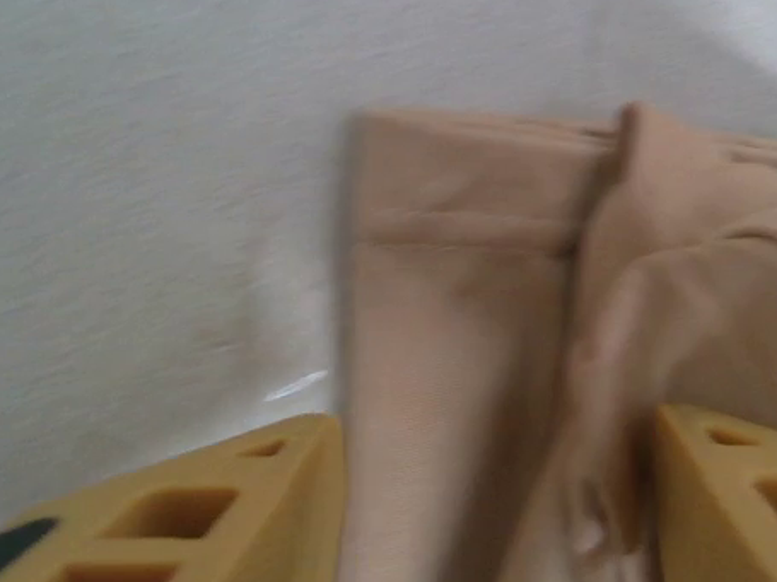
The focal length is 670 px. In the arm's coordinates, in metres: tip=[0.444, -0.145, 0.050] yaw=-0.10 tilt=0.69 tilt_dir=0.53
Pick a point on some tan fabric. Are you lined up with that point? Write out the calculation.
Tan fabric: at (562, 277)
Going straight down, the gripper lands at: (426, 396)
Gap right in the image ~ 0.022 m
Gap up in the image ~ 0.019 m
Image right, in the arm's axes = (cos(yaw), sin(yaw)) = (cos(-0.10), sin(-0.10)) = (0.995, -0.100)
Image up, in the arm's axes = (-sin(yaw), cos(yaw)) = (0.100, 0.995)
Move = gap right * image right + gap up * image up = 0.022 * (0.995, -0.100) + 0.019 * (0.100, 0.995) = (0.024, 0.017) m
Target = tip + move = (0.444, -0.145) + (0.024, 0.017) = (0.468, -0.128) m
Distance to move = sqrt(0.024**2 + 0.017**2) = 0.029 m
Lined up (within 0.02 m)? 0.029 >= 0.02, so no
